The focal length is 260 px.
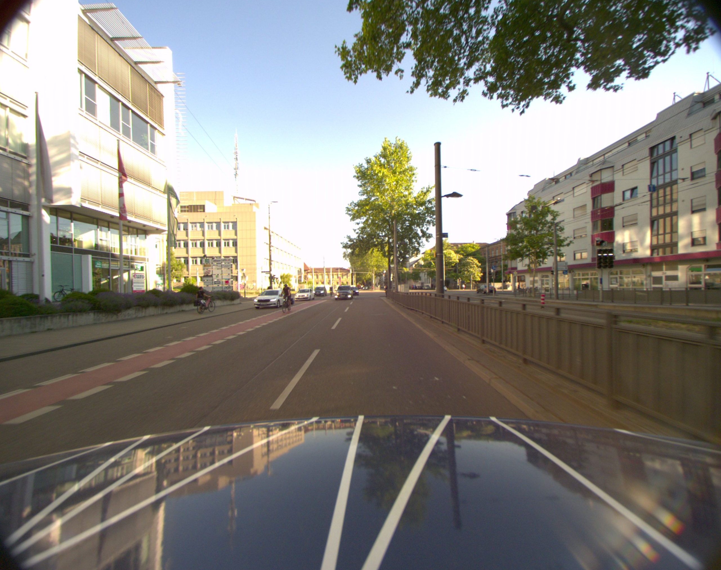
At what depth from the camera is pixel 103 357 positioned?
22.4 ft

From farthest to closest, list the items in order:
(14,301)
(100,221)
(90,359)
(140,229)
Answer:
(140,229), (100,221), (14,301), (90,359)

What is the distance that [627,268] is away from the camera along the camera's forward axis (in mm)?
26876

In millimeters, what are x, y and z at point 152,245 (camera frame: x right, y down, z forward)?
(-23415, -4448, 29066)

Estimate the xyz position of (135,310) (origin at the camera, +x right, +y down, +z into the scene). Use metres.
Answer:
(-11.48, 1.32, 13.13)

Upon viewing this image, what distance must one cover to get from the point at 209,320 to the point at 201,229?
6829cm

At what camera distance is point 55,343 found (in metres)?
8.30

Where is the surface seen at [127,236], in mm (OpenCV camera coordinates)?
(-23388, -4852, 25869)

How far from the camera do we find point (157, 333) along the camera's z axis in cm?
1040

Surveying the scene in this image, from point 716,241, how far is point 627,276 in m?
7.32

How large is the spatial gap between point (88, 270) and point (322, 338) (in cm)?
2313

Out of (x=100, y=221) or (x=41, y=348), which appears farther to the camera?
(x=100, y=221)

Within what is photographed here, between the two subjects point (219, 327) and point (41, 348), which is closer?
point (41, 348)

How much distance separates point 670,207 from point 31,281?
165 feet

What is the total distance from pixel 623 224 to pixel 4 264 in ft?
169

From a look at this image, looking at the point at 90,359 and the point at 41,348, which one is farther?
the point at 41,348

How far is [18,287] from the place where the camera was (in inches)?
630

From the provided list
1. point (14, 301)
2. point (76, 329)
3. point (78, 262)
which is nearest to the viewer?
point (14, 301)

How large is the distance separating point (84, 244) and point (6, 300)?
52.1 feet

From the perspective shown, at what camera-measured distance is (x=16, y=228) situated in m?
16.3

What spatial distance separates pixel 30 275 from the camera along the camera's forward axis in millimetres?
16610

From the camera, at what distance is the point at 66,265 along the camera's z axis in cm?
1882

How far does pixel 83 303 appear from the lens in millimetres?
10924
